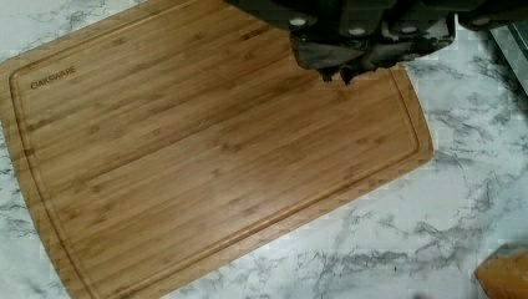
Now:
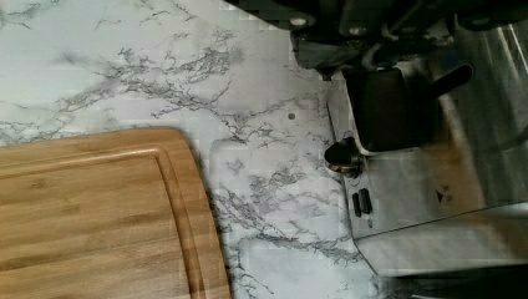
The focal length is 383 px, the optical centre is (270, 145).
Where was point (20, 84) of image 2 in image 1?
out of view
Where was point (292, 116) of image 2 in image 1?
out of view
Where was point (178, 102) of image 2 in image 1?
out of view
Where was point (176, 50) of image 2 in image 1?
out of view
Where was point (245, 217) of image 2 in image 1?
out of view
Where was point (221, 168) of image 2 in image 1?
out of view
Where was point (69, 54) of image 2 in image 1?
out of view
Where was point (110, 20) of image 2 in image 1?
out of view
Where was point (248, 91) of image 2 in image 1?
out of view
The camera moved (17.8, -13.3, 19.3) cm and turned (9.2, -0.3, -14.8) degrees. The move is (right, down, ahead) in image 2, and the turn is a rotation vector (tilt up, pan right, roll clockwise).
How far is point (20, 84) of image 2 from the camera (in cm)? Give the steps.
In image 1: out of view, so can't triangulate
Depth ≈ 30.8 cm
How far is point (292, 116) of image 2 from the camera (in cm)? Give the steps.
In image 1: out of view, so can't triangulate
Depth ≈ 32.4 cm
